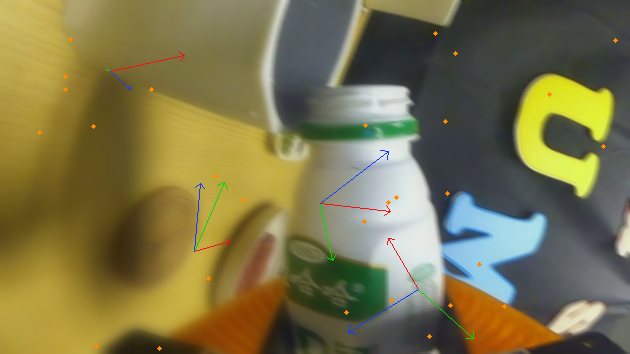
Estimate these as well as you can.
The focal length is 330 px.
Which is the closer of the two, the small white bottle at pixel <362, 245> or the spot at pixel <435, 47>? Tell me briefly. Looks like the small white bottle at pixel <362, 245>.
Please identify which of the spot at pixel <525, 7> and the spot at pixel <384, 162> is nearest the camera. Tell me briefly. Closer: the spot at pixel <384, 162>
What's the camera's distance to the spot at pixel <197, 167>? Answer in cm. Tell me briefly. Looks like 27.3 cm.
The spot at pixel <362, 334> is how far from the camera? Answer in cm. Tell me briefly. 9.6 cm from the camera.
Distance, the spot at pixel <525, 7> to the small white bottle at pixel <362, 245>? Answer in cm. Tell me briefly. Roughly 83.2 cm in a straight line.
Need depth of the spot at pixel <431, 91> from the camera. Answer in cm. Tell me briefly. Maybe 66.4 cm.
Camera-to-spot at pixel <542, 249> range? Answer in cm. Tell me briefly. Somewhere near 66.7 cm.
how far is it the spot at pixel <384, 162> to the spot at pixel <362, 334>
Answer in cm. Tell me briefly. That's roughly 6.5 cm.
